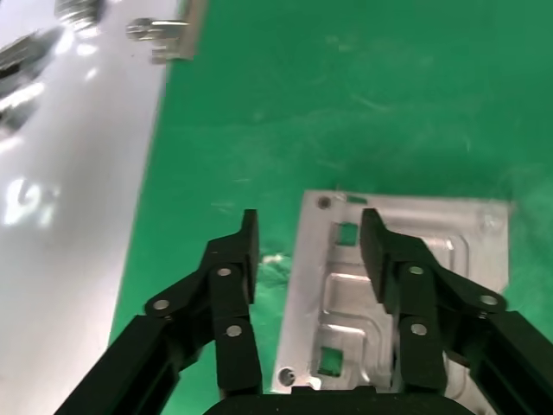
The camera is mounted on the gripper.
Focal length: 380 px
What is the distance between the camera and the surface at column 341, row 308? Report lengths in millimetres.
Around 188 millimetres.
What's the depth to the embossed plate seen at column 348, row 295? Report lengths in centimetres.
Around 19.0 centimetres.
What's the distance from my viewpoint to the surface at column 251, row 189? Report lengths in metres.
Around 0.247 metres.
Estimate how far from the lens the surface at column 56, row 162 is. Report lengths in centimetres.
Around 42.1 centimetres.
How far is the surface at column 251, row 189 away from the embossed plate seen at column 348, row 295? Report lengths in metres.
Around 0.095 metres.
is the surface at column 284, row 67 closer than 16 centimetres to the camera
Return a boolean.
False
